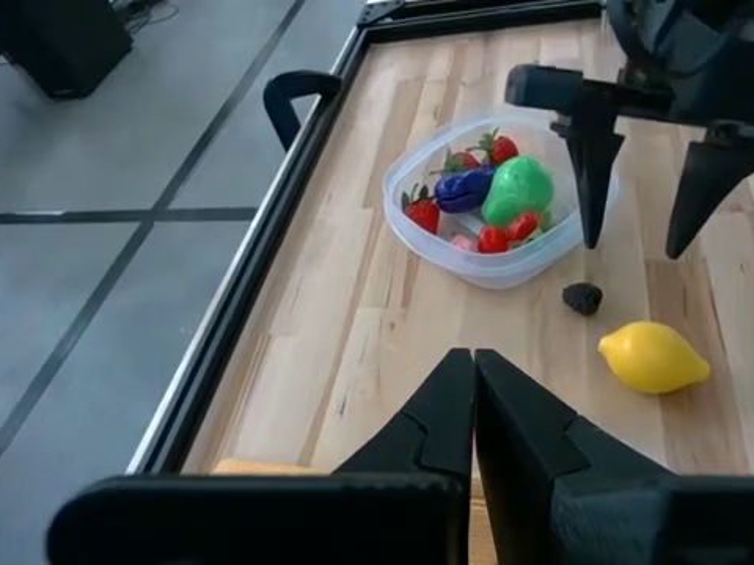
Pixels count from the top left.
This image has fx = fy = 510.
> After img = np.flipud(img), which side of the strawberry at (x=421, y=211) is the black berry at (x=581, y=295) on, left or right?
Right
> If you numbered the black berry and the strawberry at (x=421, y=211) from left to right, which would get number 1: the black berry or the strawberry at (x=421, y=211)?
The strawberry
> Reading the photo row by row from the top, which of the black berry or the green fruit at (x=519, y=195) would you reach first?
The green fruit
> Would the green fruit at (x=519, y=195) sit on the left once the photo is rotated through 180 degrees?
Yes
